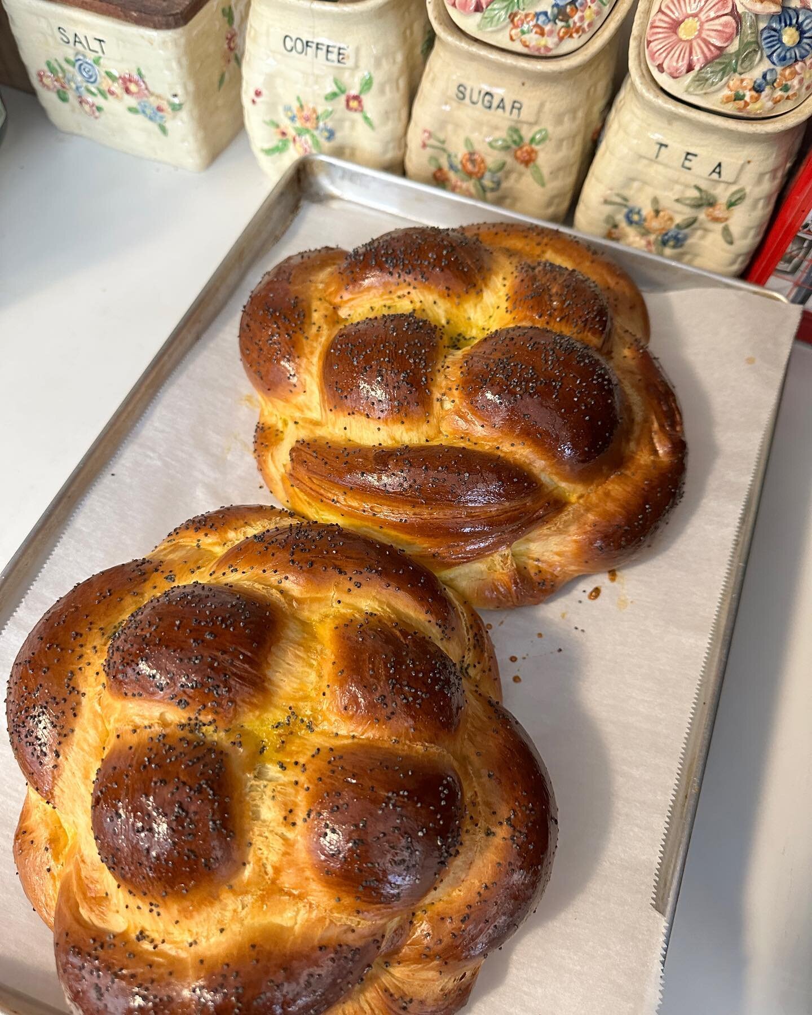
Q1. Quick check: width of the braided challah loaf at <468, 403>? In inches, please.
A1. Approx. 9.6 in

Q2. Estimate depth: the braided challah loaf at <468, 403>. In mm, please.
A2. Approx. 541 mm

